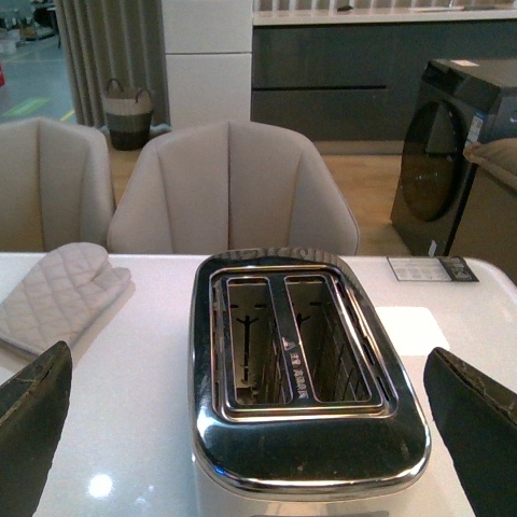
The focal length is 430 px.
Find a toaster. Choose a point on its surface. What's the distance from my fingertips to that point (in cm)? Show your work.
Where the fingertips would meet: at (245, 359), depth ≈ 10.0 cm
Toaster: at (309, 425), depth ≈ 26.3 cm
Ahead = object depth - fingertip depth = 26.3 - 10.0 = 16.3 cm
Right of the fingertips ≈ 5.2 cm
Down from the fingertips ≈ 7.8 cm
Distance = √(ahead² + right² + down²) = √(16.3² + 5.2² + 7.8²) = 18.8 cm
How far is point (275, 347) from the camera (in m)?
0.346
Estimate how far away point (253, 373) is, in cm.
44.9
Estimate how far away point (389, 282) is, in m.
0.704
